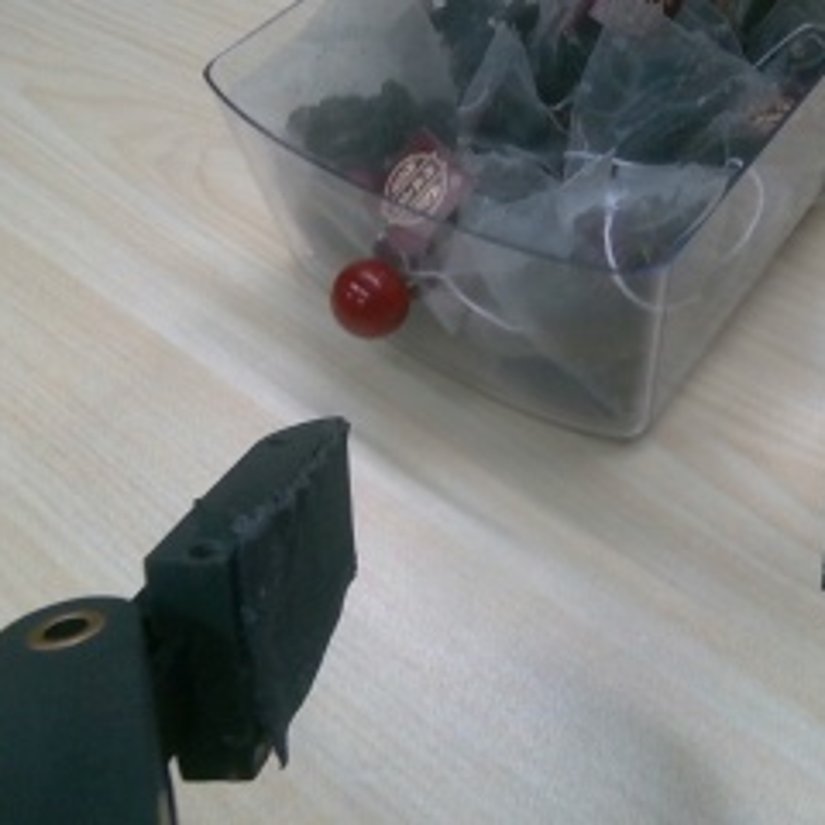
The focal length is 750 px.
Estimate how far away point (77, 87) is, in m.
0.283
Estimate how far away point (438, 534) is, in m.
0.163
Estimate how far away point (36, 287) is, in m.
0.209
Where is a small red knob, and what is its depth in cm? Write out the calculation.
Location: (369, 297)
Opposite edges: (342, 269), (397, 325)
Apparent size = √((397 − 342)² + (325 − 269)²) = 78 px
Actual size ≈ 1.7 cm
Distance = focal length × actual size ÷ apparent size = 750 × 1.7 ÷ 78 = 16.3 cm
